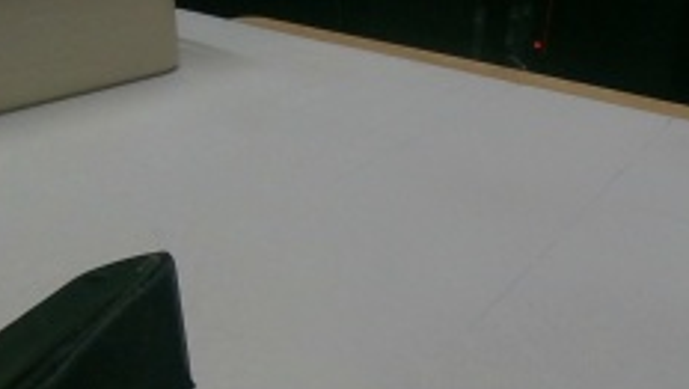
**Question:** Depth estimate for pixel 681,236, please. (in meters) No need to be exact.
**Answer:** About 0.28 meters

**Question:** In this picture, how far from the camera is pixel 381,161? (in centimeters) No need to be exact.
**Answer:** About 37 centimeters

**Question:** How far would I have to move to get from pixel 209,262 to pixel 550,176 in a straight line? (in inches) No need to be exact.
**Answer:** About 7 inches

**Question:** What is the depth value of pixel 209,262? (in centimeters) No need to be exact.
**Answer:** About 28 centimeters

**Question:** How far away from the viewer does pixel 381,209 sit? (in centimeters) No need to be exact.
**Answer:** About 32 centimeters

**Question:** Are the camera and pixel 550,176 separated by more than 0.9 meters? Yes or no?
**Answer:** No

